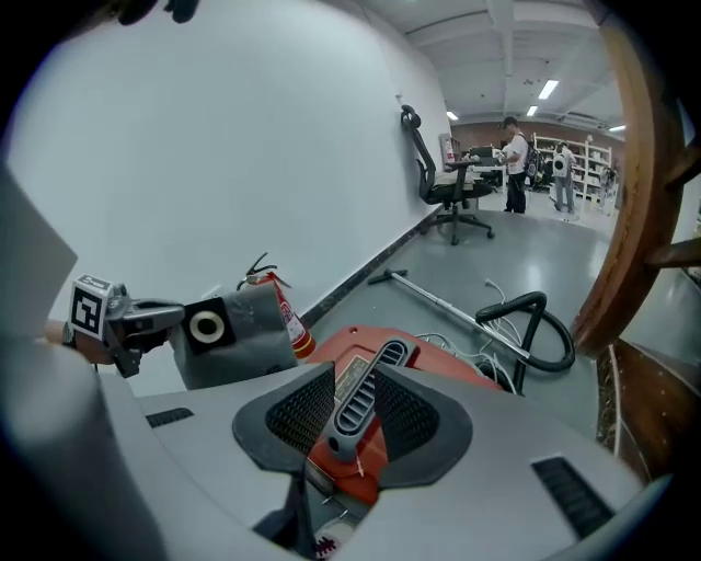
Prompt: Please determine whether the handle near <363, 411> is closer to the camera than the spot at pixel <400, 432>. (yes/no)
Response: no

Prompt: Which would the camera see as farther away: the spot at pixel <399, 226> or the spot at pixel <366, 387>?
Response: the spot at pixel <399, 226>

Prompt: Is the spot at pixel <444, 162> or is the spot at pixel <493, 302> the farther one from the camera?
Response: the spot at pixel <444, 162>

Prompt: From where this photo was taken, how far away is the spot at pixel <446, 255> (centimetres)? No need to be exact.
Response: ~110 cm

